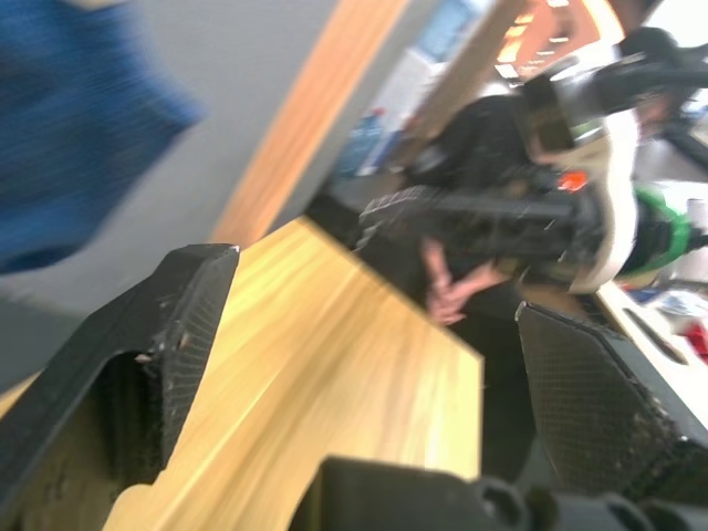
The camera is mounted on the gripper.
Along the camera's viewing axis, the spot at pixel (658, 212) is 25.3 cm out.
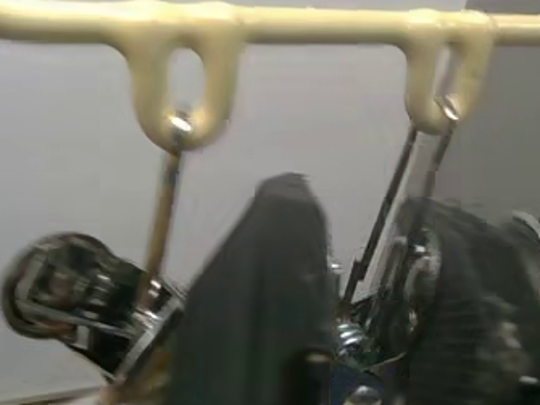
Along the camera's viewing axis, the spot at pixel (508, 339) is 6.7 cm out.
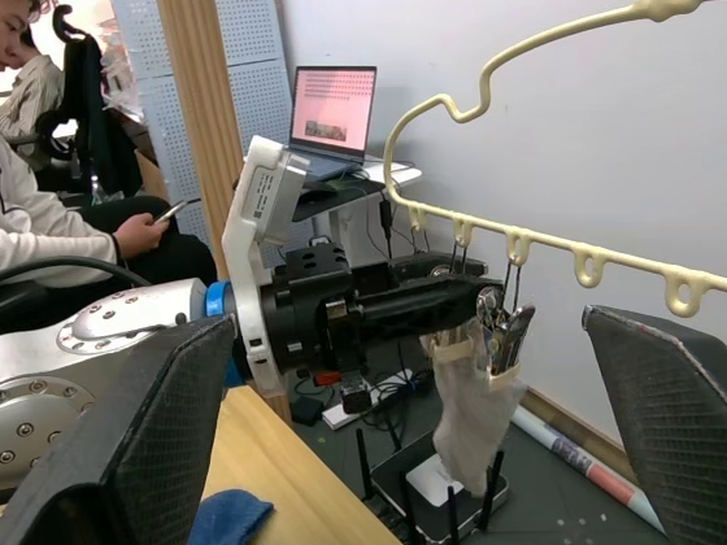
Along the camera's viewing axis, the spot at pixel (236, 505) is 38.2 cm out.
